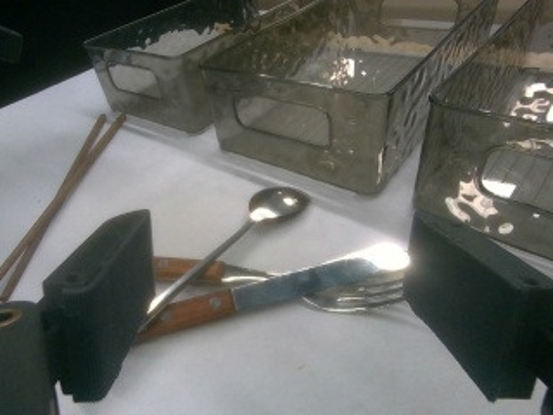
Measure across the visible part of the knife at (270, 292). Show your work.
True size ≈ 1.5 cm
Endpoints: (267, 278), (274, 305)
Size in the image = √((274 − 267)² + (305 − 278)²) = 28 px
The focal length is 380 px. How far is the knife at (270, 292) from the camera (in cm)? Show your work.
Distance from the camera = focal length × true size / size in the image = 380 × 1.5 / 28 = 20.4 cm
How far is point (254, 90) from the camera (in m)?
0.268
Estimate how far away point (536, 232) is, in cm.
19.6
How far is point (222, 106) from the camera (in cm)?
30.2
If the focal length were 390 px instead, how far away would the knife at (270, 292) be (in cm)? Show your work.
Distance from the camera = focal length × true size / size in the image = 390 × 1.5 / 28 = 20.9 cm
